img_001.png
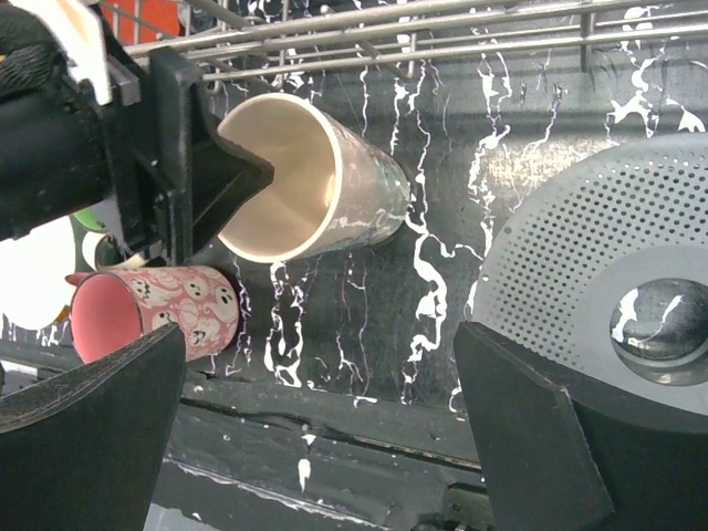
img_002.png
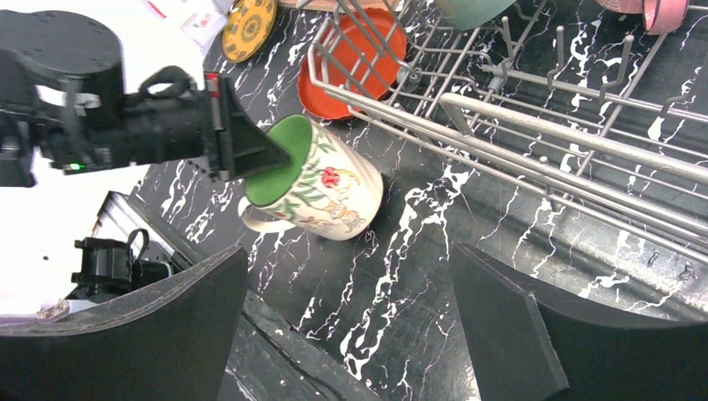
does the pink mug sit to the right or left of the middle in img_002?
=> Right.
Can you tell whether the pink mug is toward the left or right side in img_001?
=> Left.
